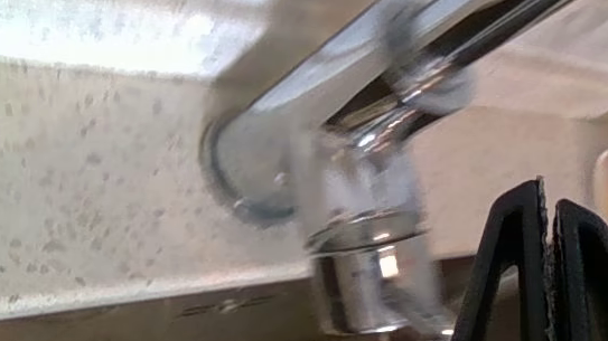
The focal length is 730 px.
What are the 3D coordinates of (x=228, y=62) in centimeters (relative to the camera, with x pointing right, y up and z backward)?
(-3.1, 4.7, -34.1)

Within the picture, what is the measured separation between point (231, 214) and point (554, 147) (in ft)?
0.927

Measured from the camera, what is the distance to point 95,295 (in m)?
0.282

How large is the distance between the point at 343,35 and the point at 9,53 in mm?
121

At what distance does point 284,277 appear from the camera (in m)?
0.333

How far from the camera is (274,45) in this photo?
1.124ft

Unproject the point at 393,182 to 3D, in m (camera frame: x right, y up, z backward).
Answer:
(0.035, -0.005, -0.280)

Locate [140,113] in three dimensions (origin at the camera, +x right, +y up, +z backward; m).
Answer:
(-0.064, 0.022, -0.324)

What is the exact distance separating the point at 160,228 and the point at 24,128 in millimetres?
59

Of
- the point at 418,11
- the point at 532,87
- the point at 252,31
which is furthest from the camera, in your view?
the point at 532,87

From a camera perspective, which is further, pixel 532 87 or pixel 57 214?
pixel 532 87

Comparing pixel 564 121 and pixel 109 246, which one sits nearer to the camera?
pixel 109 246

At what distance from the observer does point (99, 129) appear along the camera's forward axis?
31.0 centimetres

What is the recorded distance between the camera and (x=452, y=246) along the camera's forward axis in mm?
408

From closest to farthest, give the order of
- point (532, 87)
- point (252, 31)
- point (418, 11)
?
1. point (418, 11)
2. point (252, 31)
3. point (532, 87)

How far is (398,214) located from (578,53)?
0.244m

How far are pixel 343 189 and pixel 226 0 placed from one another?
0.096 m

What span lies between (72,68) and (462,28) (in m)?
0.156

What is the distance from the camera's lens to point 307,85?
0.975 feet

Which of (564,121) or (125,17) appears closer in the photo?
(125,17)

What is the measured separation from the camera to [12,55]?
0.982 ft

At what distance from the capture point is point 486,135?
46.8 centimetres

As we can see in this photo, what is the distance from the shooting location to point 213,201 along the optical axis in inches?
12.78
